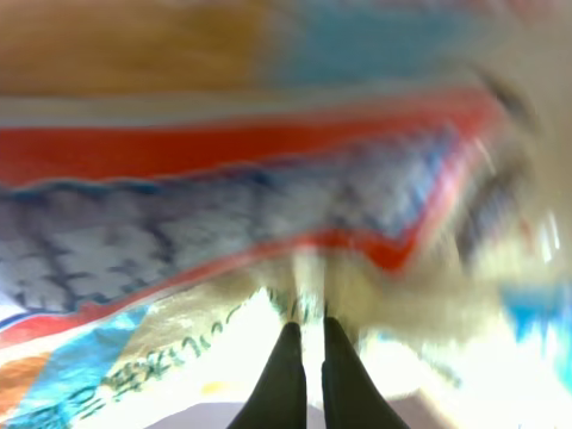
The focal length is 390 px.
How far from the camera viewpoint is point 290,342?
80mm

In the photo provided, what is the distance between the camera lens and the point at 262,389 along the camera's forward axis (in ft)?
0.21

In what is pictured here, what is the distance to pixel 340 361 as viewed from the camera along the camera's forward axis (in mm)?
71

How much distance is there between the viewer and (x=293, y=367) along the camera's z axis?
70 mm

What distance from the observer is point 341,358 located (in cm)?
7.2
